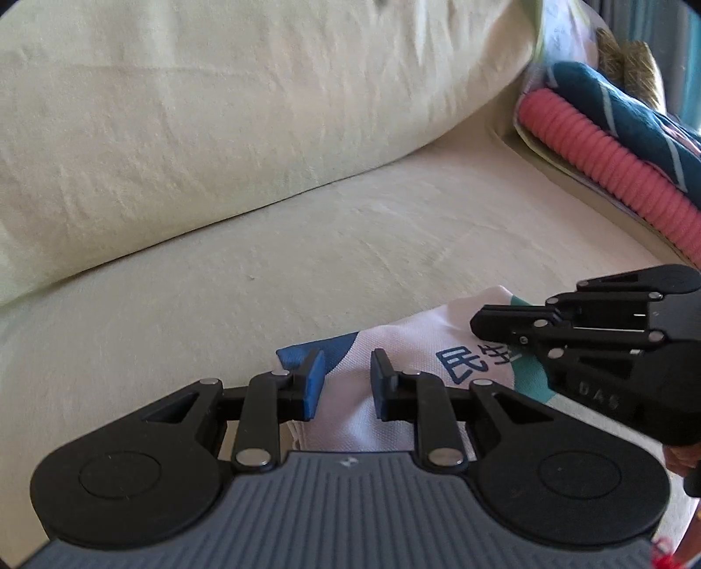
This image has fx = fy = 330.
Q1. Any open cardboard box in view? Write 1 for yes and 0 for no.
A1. 0

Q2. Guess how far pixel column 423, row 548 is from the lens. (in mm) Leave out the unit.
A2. 39

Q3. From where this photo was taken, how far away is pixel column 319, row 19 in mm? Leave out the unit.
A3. 194

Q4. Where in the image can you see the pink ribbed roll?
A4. column 609, row 171

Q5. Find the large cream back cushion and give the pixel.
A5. column 219, row 123

